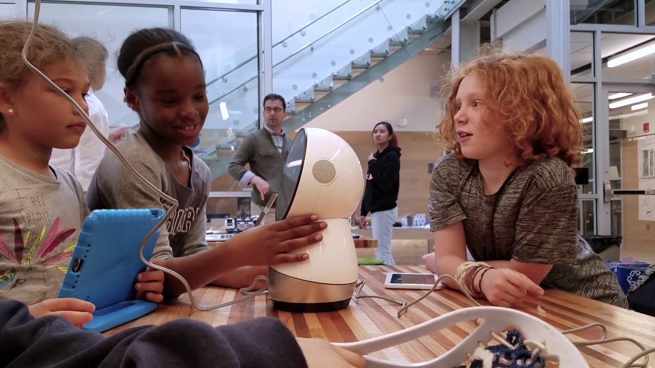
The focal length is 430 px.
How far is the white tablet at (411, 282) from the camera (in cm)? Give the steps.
Endpoints: (385, 279), (435, 281)
Actual size ≈ 11.0 cm
Size in the image = sqrt((435 - 385)^2 + (281 - 279)^2) = 50 px
Depth = focal length * actual size / size in the image = 430 * 11.0 / 50 = 94.6 cm
